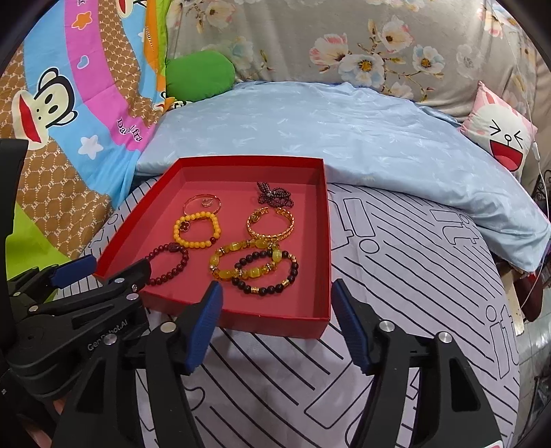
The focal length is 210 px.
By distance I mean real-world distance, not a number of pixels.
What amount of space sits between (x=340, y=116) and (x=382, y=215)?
360mm

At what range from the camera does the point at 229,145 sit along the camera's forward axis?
36.9cm

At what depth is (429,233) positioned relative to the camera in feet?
0.817

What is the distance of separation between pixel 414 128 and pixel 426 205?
395 mm

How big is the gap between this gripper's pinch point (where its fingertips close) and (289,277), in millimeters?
80

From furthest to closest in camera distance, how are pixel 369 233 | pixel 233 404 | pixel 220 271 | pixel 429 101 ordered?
1. pixel 429 101
2. pixel 369 233
3. pixel 220 271
4. pixel 233 404

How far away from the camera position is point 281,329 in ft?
0.511

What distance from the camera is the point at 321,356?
0.517 ft

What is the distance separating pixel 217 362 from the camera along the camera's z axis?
15.5 cm

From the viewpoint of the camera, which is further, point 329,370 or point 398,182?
point 398,182

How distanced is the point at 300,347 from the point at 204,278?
0.122 metres

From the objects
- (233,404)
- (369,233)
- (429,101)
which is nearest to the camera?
(233,404)

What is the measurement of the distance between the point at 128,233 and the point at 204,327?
21.4 cm

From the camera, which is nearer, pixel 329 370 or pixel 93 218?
pixel 329 370

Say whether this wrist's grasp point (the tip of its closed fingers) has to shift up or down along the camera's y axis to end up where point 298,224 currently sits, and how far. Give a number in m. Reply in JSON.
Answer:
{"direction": "up", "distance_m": 0.046}

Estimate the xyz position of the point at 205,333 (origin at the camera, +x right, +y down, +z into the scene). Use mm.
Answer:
(-31, 44, 81)

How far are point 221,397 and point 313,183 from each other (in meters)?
0.306

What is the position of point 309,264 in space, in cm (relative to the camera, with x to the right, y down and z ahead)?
(3.5, 3.5, 22.5)

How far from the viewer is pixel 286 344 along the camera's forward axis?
16.7cm

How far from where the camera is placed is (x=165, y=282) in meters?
0.212

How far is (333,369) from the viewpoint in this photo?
14.9 centimetres

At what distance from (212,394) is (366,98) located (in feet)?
3.210

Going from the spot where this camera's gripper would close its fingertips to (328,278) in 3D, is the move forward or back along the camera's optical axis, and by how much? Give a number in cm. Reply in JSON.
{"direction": "forward", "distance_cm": 3.1}

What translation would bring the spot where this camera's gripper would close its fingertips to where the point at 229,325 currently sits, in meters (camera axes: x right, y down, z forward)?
(-0.042, 0.043, 0.038)

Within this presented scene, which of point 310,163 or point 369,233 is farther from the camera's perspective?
point 310,163

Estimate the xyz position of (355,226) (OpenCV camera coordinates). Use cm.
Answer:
(10.1, -0.7, 26.3)

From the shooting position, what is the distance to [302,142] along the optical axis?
14.52 inches
